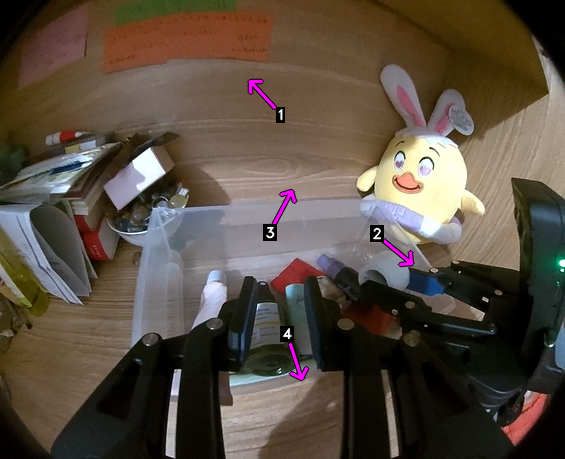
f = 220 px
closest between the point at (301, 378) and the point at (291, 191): The point at (301, 378)
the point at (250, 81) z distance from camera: 21.8 cm
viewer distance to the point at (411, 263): 20.3 cm
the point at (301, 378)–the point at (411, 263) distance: 16.1 cm
